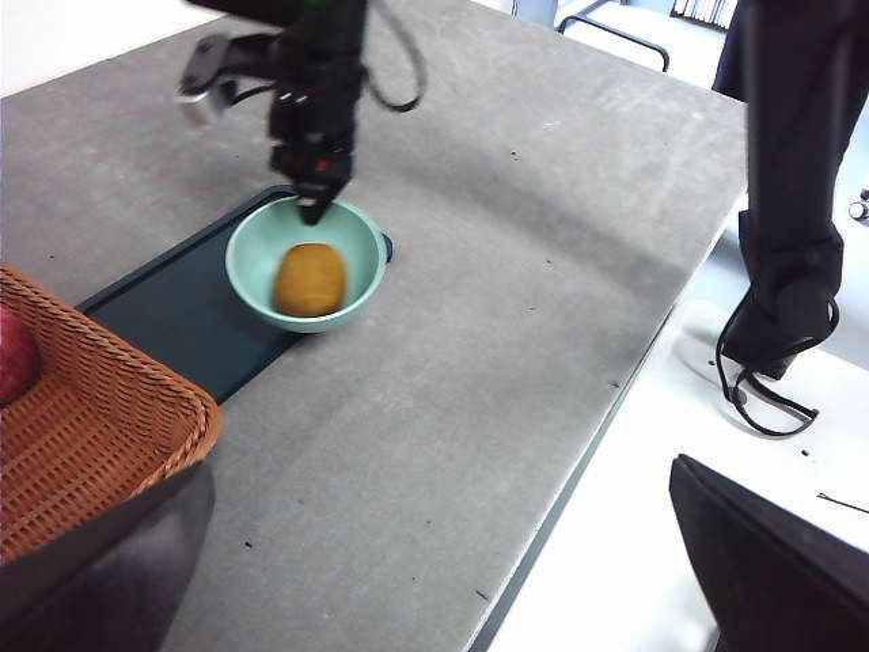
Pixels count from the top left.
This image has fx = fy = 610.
Operator: How far should the hand move laterally to line up with the red apple? Use millimeters. Leave out the unit. Positive means right.
Robot: -298
Operator: Robot, how far forward along the gripper's pointing direction is the red apple from your fingertips? Use millimeters. Leave out the unit.
Robot: 295
